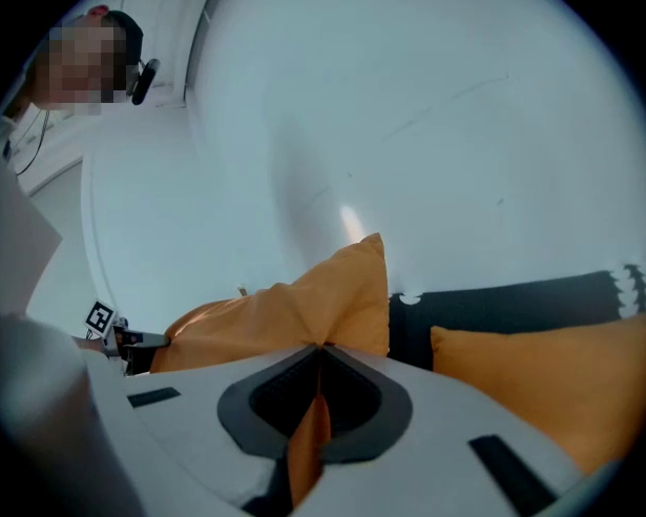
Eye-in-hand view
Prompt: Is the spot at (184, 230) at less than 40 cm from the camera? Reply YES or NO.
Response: NO

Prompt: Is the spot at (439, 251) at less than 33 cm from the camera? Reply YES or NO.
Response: YES

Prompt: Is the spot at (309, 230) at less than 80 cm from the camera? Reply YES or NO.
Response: YES

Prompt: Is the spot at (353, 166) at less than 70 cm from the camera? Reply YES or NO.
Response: YES

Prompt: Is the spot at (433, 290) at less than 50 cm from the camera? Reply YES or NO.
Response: YES

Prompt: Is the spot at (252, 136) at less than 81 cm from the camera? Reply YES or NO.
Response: YES

